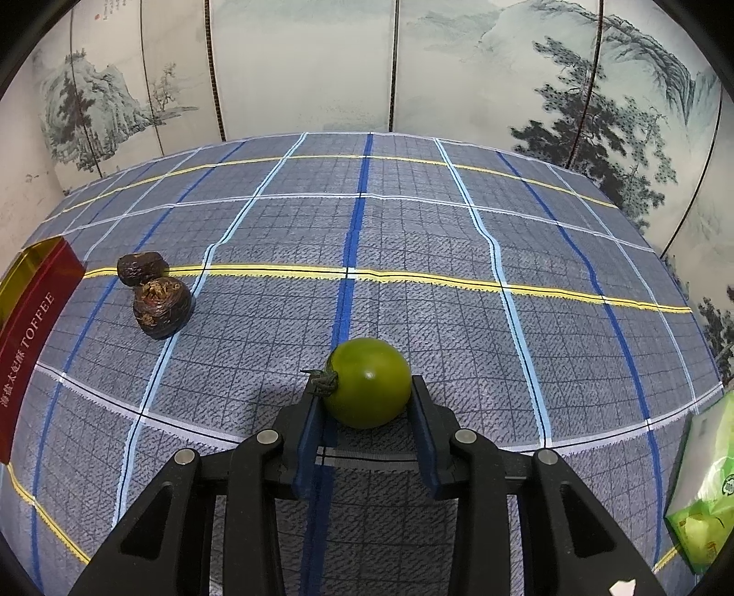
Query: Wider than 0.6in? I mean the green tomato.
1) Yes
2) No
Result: 1
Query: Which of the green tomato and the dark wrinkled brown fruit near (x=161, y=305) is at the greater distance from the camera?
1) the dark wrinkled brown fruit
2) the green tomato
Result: 1
